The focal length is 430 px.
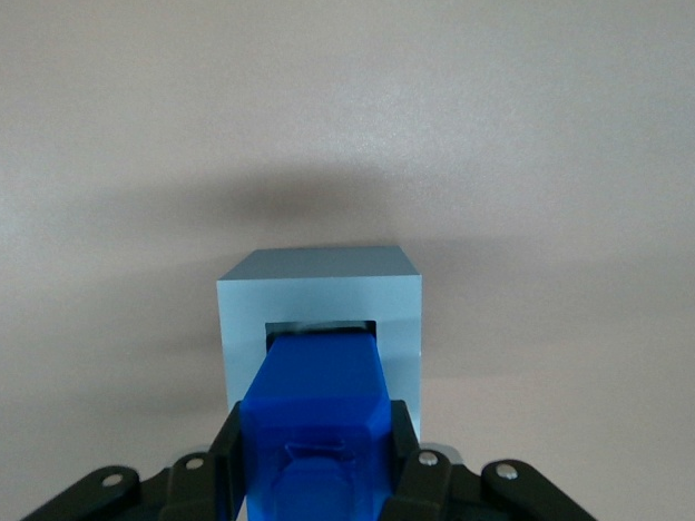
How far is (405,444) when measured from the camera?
115 millimetres

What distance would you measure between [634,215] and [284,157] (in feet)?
0.72

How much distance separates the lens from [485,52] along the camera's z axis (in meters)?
0.25

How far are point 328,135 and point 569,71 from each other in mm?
147

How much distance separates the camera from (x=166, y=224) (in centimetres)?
26.5

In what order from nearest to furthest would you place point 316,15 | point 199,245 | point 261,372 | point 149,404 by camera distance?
point 261,372 → point 316,15 → point 199,245 → point 149,404

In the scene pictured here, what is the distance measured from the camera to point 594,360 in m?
0.28

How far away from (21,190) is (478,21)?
0.29m

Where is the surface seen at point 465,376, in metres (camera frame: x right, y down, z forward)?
(0.079, 0.078, 0.286)

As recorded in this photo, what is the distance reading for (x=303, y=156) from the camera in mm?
258

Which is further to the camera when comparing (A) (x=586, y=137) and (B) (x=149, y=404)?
(B) (x=149, y=404)

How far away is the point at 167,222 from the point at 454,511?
0.23 metres

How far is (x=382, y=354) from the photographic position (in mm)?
201

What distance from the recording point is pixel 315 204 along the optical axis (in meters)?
0.26

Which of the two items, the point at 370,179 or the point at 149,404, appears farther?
the point at 149,404

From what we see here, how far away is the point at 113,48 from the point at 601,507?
1.452ft

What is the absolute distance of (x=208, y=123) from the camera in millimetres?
254

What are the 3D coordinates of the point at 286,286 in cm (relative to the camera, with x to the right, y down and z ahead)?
(-2.7, 1.2, 19.5)

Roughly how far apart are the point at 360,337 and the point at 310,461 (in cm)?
7.4

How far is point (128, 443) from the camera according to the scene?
0.29 meters

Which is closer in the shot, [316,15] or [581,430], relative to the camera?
[316,15]

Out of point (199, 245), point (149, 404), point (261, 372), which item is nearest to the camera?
point (261, 372)

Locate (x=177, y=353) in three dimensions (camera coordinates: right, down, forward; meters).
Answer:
(-0.112, 0.061, 0.281)
